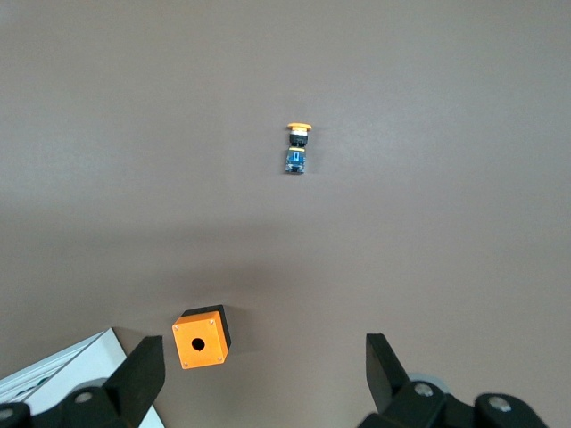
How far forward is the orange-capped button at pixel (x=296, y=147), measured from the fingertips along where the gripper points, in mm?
396 millimeters
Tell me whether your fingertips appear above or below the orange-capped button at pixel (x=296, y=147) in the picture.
Below
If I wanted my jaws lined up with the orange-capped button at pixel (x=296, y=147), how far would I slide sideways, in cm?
Right: 2.9 centimeters
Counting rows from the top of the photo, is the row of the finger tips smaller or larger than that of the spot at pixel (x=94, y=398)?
Smaller
